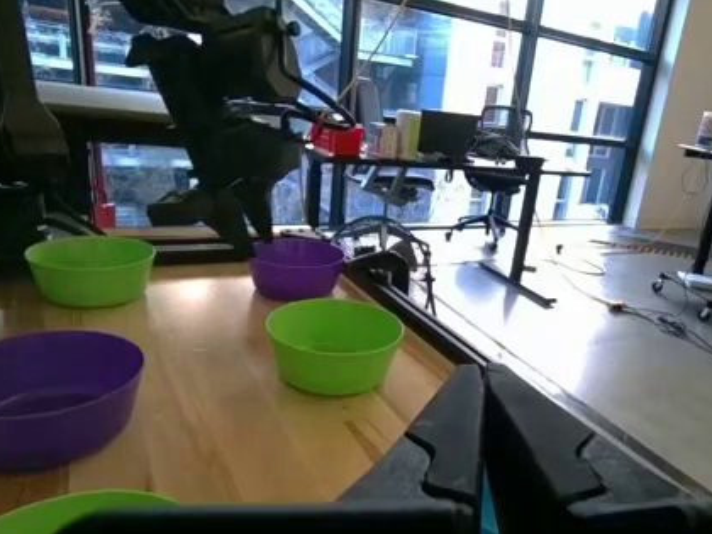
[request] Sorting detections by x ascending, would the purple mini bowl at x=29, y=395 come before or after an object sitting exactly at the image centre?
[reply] Before
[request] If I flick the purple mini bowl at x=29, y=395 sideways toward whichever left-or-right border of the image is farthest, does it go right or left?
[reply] Right
